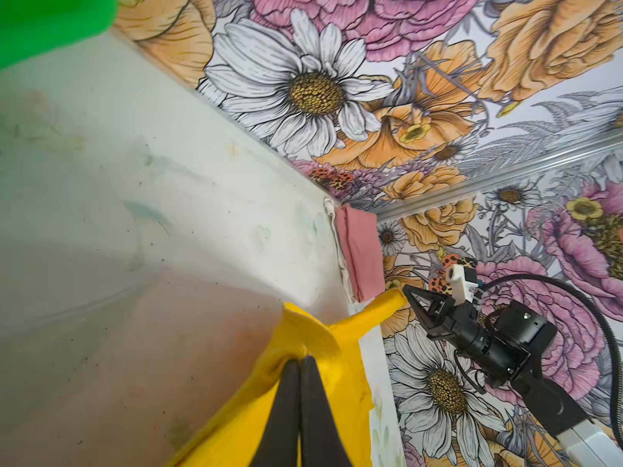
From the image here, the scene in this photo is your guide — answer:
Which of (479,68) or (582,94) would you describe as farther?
(582,94)

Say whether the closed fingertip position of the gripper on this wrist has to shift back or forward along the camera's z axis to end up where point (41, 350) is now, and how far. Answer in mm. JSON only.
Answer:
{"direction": "forward", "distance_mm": 85}

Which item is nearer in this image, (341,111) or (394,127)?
(341,111)

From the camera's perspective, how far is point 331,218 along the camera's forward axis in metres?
0.686

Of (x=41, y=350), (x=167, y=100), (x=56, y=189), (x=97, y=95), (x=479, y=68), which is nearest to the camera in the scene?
(x=41, y=350)

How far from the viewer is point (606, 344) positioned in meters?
0.630

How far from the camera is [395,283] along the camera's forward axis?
0.894 meters

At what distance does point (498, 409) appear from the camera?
70.1cm

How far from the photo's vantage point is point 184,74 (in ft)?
1.236

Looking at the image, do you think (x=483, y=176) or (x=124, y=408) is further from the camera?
(x=483, y=176)

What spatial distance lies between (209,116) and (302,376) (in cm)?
39.9

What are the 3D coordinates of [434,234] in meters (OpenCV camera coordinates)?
(0.394, 0.001, 0.860)

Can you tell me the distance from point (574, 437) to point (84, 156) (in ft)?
2.270

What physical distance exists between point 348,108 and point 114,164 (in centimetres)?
38.7

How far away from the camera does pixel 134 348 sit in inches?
9.10

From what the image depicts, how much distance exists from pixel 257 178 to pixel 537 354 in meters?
0.534

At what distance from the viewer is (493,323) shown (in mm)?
488

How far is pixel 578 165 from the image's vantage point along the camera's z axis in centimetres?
71.2

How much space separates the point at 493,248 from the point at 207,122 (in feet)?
2.636

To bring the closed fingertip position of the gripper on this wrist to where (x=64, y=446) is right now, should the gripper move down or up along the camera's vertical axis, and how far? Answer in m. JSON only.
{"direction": "down", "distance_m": 0.091}

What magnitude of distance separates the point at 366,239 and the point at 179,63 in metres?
0.556

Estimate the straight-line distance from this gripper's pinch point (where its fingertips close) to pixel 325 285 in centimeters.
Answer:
48.1

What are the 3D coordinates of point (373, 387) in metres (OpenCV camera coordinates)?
(0.149, 0.347, 0.652)

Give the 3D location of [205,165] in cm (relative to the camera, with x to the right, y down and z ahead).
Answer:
(-14.7, -8.8, 35.6)

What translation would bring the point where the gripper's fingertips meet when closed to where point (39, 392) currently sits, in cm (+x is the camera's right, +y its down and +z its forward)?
(-18.2, 5.4, 8.0)

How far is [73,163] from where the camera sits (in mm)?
222

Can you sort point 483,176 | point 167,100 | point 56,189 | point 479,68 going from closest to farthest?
1. point 56,189
2. point 167,100
3. point 479,68
4. point 483,176
